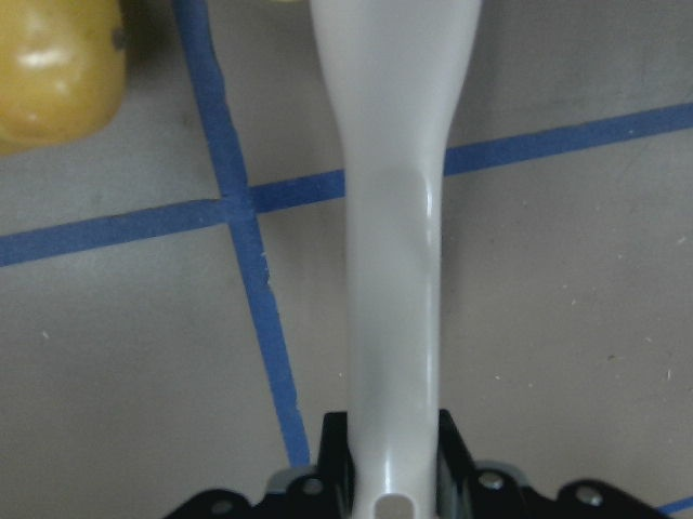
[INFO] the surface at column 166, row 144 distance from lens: 157 mm
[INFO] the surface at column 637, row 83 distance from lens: 183 mm
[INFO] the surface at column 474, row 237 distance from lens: 195 mm
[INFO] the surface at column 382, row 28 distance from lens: 108 mm
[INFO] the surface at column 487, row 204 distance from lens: 190 mm
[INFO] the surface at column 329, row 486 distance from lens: 113 mm
